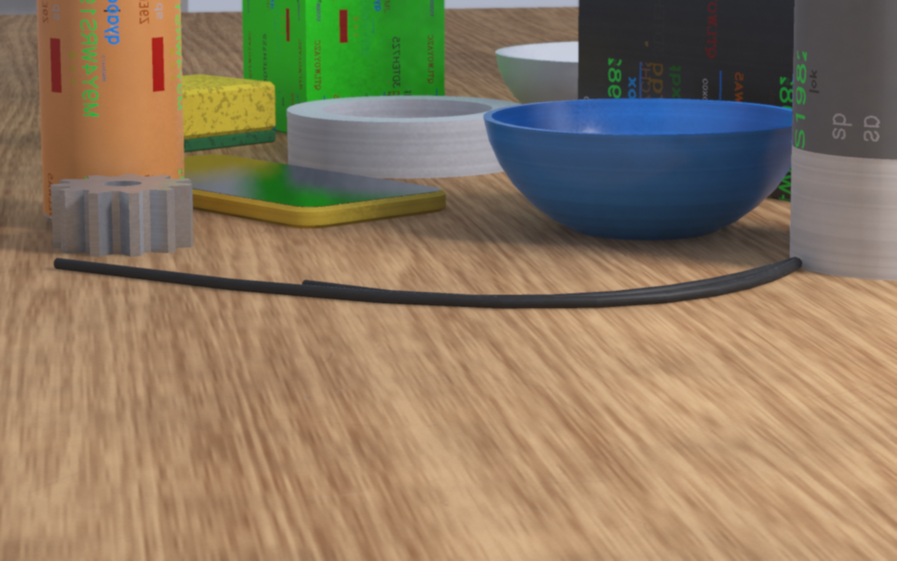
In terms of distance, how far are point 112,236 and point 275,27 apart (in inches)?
14.32

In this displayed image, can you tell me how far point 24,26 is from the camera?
1895 millimetres

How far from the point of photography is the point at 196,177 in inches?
39.67

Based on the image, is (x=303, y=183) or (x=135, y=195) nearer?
(x=135, y=195)

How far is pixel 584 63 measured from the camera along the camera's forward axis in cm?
108.5

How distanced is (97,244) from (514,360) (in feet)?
0.73

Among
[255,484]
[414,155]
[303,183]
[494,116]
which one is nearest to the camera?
[255,484]

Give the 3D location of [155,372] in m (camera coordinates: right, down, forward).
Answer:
(-0.080, 0.025, 0.685)

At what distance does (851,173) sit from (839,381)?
0.16 metres

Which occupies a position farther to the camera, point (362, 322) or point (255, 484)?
point (362, 322)

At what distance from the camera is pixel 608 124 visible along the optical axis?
3.195 feet

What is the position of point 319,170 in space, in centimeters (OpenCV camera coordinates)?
(-5.3, -4.5, 102.7)

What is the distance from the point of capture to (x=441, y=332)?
73.8 cm

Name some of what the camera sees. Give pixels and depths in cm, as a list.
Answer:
- gear [122,214]: 87.2 cm
- bowl [643,167]: 86.6 cm

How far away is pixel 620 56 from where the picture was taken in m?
1.06

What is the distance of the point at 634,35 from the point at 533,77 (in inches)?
5.51

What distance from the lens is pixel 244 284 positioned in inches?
31.55

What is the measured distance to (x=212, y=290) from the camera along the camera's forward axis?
2.645 feet
